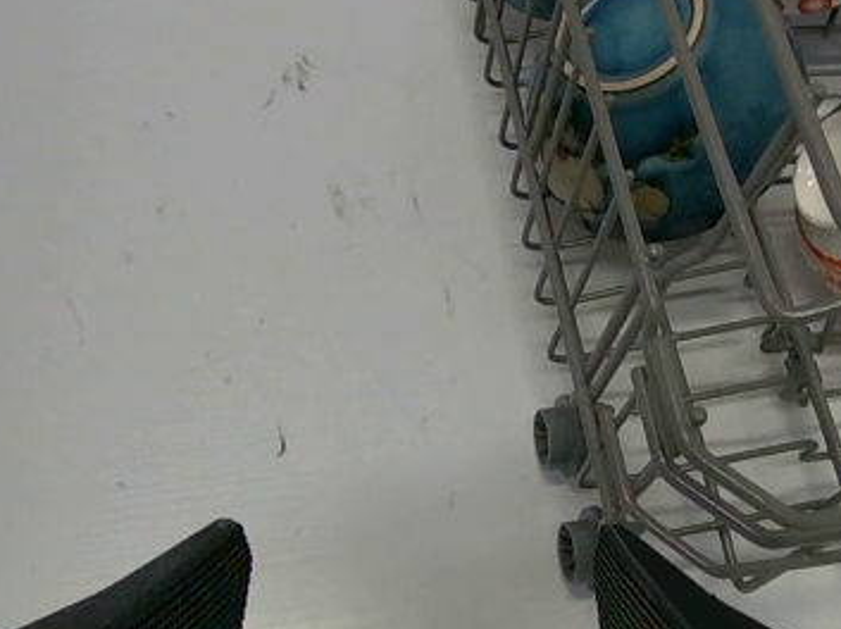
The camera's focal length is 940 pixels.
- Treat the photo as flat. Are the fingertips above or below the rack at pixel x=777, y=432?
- Below.
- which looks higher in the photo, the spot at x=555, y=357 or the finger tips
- The spot at x=555, y=357.
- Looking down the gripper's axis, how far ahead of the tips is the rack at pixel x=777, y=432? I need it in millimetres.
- Around 195 mm.
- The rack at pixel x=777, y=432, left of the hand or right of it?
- Right.
